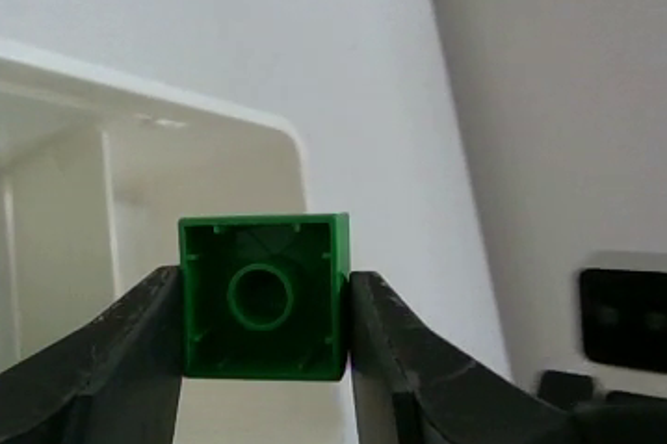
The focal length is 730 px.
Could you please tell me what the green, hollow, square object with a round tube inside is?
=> A toy building brick
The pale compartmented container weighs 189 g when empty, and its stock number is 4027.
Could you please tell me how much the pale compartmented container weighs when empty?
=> The container weighs 189 g when empty.
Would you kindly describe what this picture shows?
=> Two dark gripper fingers hold a green toy brick with its hollow underside showing, above a pale compartmented tray on a white surface, with some blurry black objects off to the right.
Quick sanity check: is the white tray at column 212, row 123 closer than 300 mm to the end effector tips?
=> yes
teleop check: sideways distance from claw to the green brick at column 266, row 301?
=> To be in line with the green brick at column 266, row 301, the fingertips should slide 2 mm to the left.
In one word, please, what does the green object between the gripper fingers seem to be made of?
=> Plastic
